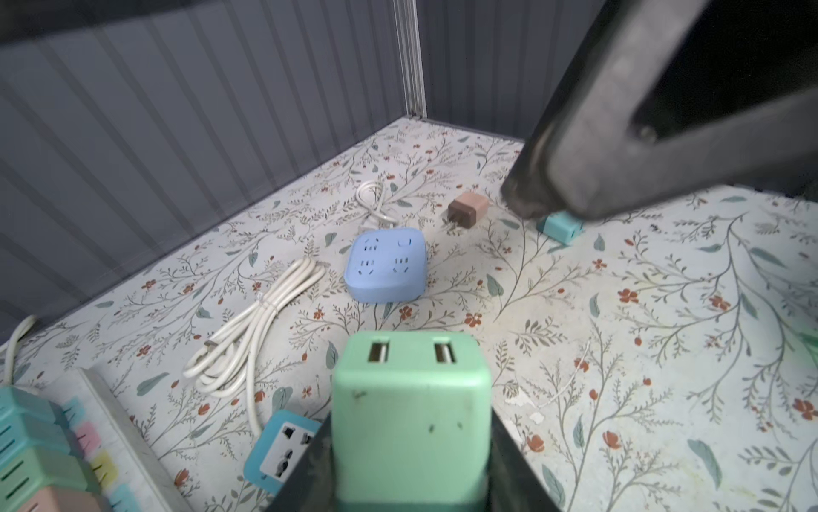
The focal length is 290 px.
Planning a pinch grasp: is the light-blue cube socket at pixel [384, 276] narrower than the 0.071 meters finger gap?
No
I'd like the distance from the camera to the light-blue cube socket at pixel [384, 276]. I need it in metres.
0.331
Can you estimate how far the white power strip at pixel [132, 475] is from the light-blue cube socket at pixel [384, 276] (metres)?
0.259
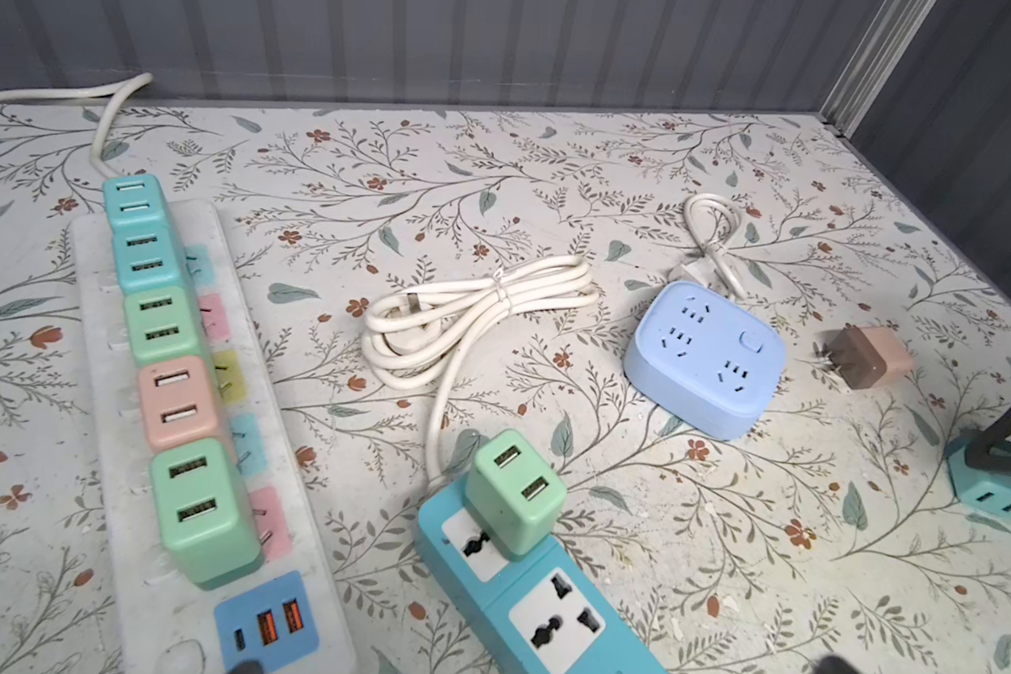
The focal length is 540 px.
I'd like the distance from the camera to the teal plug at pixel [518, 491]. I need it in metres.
0.230
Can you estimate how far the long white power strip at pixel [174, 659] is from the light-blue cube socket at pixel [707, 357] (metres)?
0.319
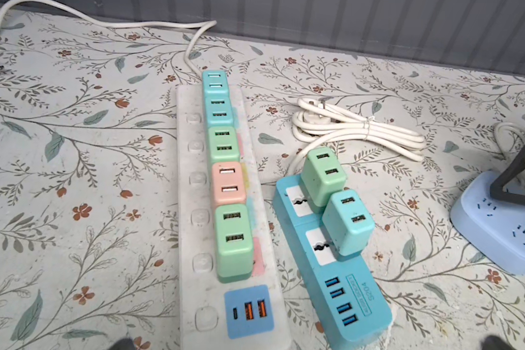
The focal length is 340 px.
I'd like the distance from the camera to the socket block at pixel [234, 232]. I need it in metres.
0.251
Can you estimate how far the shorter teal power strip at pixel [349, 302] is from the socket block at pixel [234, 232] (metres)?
0.110
